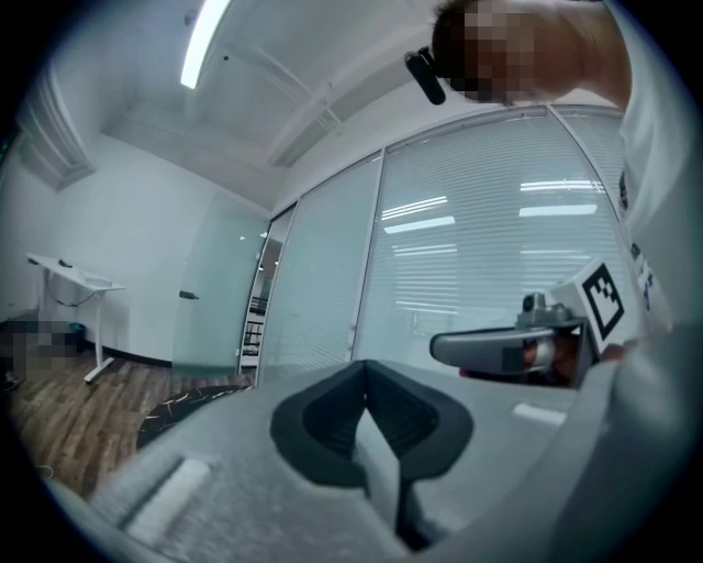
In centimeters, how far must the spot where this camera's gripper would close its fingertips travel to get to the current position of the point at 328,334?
83.6

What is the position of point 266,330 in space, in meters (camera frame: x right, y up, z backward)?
(-0.859, -0.483, -1.410)

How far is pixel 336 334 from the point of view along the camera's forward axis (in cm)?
85.0

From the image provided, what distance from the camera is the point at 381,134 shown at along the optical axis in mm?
1030

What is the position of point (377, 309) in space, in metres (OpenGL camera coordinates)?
(0.089, -0.138, -0.742)

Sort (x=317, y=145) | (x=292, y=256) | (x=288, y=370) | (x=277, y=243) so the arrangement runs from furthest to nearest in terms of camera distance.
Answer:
(x=277, y=243) > (x=317, y=145) > (x=292, y=256) > (x=288, y=370)

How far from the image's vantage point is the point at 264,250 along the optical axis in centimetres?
224.3

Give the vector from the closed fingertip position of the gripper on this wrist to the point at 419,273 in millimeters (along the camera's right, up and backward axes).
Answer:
(246, 78, -553)

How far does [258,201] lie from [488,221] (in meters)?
2.903

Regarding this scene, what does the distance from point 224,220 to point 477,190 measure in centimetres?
257.5

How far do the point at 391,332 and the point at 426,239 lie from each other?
428 mm

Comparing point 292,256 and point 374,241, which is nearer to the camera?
point 374,241

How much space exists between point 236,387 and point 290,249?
1176 millimetres

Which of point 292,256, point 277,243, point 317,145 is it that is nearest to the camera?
point 292,256

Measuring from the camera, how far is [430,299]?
2.002 feet

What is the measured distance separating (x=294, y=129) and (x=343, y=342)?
255.2cm

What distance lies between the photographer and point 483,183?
0.557 m

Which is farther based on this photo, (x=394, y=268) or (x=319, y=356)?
(x=319, y=356)

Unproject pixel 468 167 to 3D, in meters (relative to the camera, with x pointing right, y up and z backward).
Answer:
(0.524, 0.529, -0.612)

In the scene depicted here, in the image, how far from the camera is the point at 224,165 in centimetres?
179.9

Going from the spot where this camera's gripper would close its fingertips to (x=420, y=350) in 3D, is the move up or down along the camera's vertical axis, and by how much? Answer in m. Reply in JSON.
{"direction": "down", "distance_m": 0.217}

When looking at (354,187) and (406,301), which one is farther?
(354,187)

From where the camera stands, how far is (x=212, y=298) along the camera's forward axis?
1.678 m

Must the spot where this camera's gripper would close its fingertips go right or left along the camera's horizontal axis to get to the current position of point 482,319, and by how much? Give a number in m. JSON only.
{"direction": "right", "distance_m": 0.414}

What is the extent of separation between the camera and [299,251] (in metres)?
1.347

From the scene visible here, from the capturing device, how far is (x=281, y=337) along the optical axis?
3.960 ft

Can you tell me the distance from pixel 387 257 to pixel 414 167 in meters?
0.562
